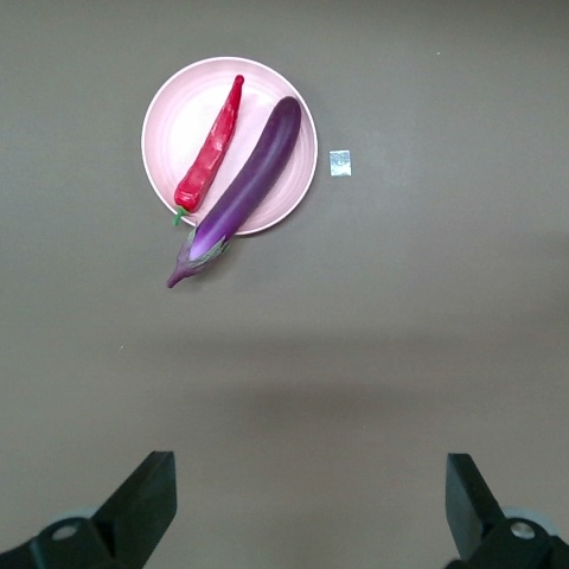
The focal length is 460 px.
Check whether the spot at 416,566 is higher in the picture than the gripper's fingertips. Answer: no
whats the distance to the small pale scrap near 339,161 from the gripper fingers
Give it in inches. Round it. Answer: 17
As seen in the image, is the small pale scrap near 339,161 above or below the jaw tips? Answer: above
